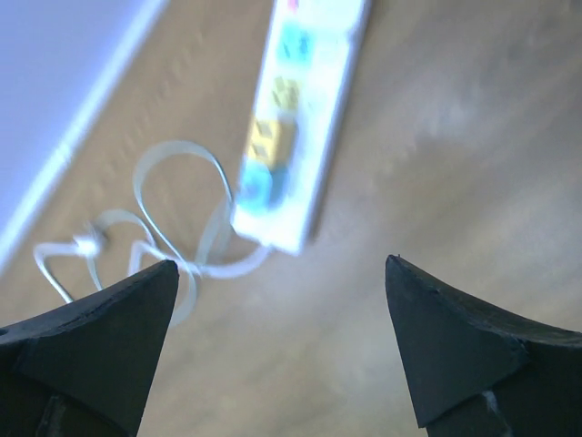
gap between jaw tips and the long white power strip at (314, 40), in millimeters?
242 mm
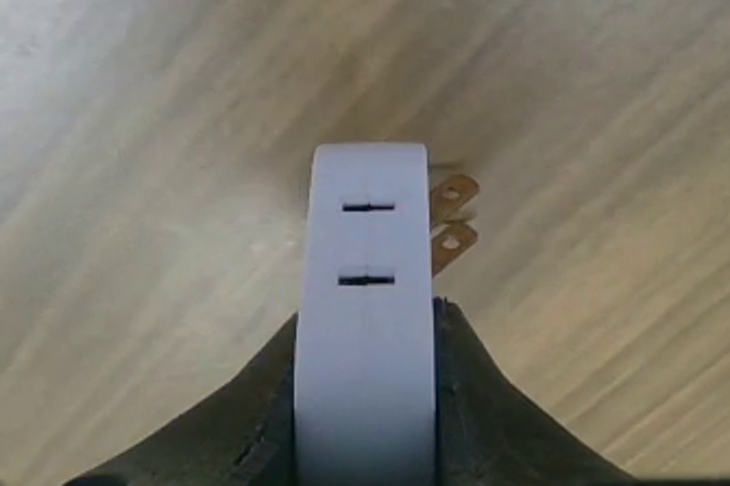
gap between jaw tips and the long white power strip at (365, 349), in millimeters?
36 mm
